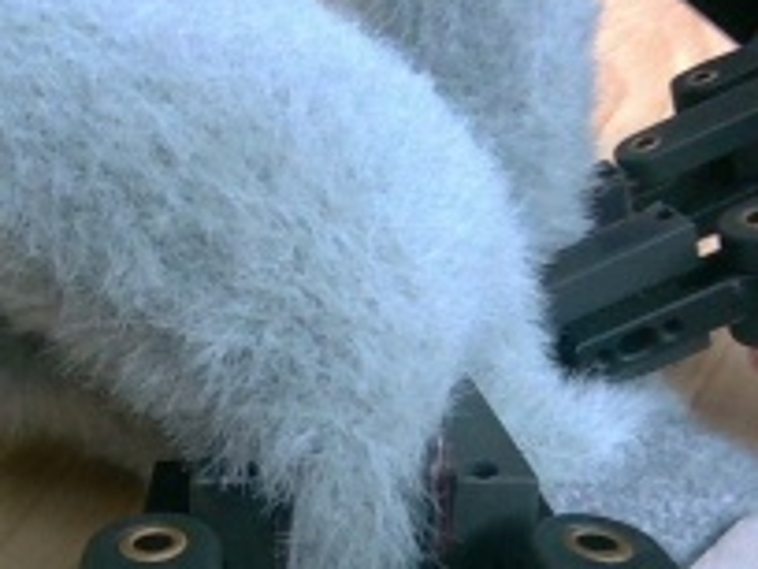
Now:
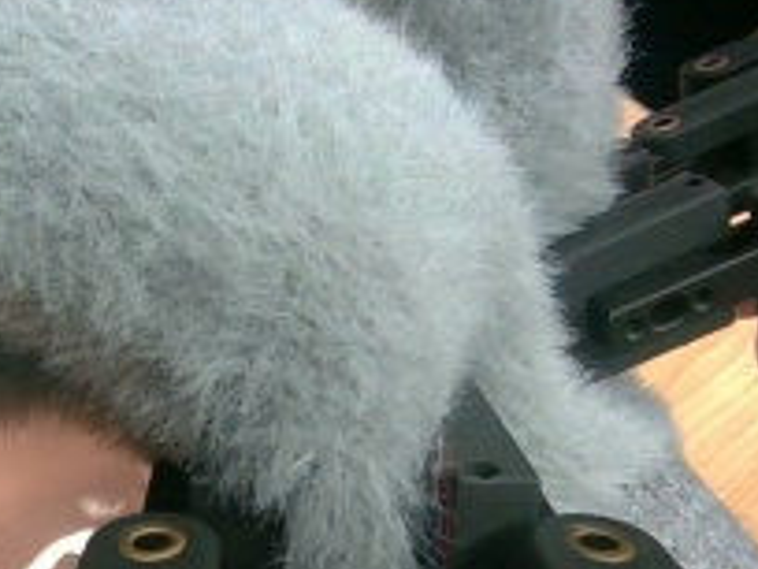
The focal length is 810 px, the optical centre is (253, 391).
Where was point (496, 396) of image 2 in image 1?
moved
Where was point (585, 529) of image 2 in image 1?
on the gripper
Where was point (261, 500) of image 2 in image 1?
moved
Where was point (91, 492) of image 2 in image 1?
out of view
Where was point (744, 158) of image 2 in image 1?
moved
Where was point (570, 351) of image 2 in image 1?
moved
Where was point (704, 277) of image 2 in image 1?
moved
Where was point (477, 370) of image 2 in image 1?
moved
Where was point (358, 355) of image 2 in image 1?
moved
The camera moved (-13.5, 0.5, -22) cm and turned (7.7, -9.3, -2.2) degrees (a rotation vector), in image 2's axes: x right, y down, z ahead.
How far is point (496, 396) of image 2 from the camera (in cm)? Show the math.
Match in image 1: it moved, so can't triangulate
Depth ≈ 9.8 cm
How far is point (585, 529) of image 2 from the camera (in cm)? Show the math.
Match in image 1: it moves with the camera, so can't triangulate
Depth ≈ 7.2 cm
